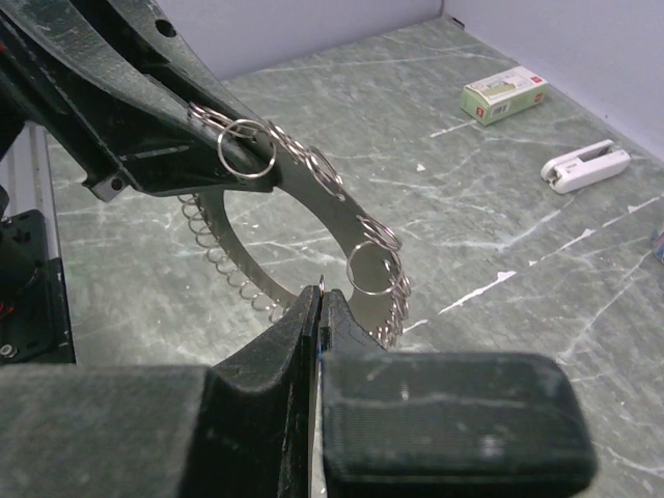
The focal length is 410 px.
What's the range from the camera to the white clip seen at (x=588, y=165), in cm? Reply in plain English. The white clip seen at (x=588, y=165) sits 48.1cm from the camera.
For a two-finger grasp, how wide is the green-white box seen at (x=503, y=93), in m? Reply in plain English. For the green-white box seen at (x=503, y=93), the width is 0.063m.
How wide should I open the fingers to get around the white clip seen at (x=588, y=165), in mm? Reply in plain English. A gripper closing on the white clip seen at (x=588, y=165) needs an opening of about 43mm.
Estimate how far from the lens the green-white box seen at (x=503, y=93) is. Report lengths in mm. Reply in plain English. From the viewpoint of this photo, the green-white box seen at (x=503, y=93) is 556mm away.
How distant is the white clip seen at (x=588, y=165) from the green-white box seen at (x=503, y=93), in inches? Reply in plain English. The vector from the green-white box seen at (x=503, y=93) to the white clip seen at (x=588, y=165) has a length of 6.0in.
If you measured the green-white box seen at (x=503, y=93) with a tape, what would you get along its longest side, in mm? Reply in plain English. The overall length of the green-white box seen at (x=503, y=93) works out to 119mm.
